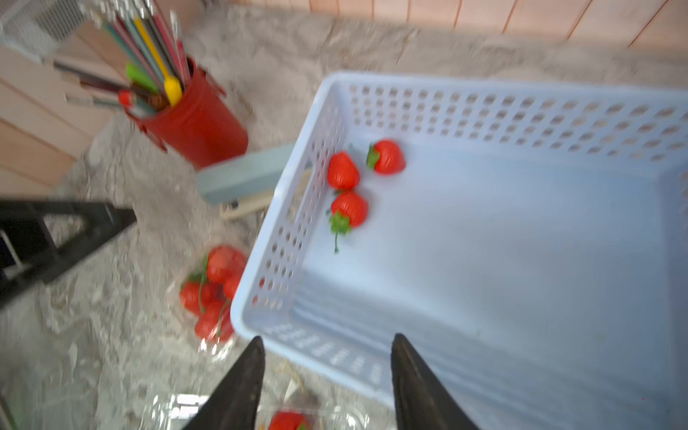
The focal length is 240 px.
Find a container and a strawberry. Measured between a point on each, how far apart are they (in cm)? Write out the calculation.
Container: pixel (199, 127), depth ≈ 29.0 cm
Strawberry: pixel (385, 160), depth ≈ 27.4 cm
Gap across the image ≈ 22.4 cm
Depth gap = 29.0 − 27.4 = 1.6 cm
Straight-line distance = √(gap across the image² + depth gap²) = √(22.4² + 1.6²) = 22.5 cm
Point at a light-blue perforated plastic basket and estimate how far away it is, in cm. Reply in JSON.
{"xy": [517, 251], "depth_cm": 23.1}
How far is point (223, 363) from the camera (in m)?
0.261
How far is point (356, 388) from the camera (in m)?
0.152
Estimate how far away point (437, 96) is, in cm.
24.5
